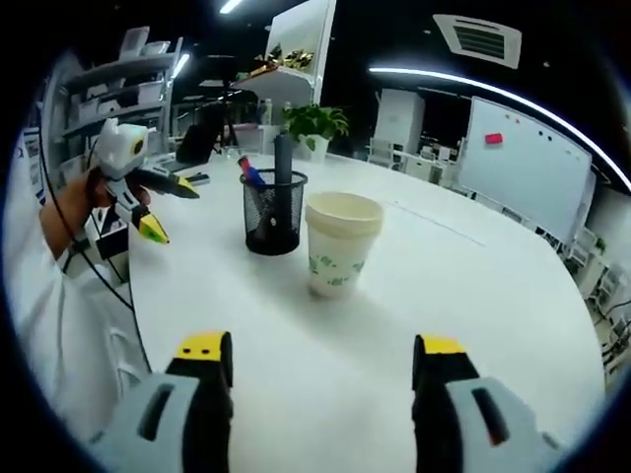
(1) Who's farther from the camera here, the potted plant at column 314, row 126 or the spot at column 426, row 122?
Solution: spot at column 426, row 122
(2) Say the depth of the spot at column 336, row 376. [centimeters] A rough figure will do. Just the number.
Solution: 14
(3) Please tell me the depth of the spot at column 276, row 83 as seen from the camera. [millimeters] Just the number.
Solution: 1120
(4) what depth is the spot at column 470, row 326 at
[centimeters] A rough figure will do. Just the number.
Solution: 19
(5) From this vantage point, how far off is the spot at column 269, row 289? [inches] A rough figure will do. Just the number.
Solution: 9
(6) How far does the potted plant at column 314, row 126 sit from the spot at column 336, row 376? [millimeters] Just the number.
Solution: 984
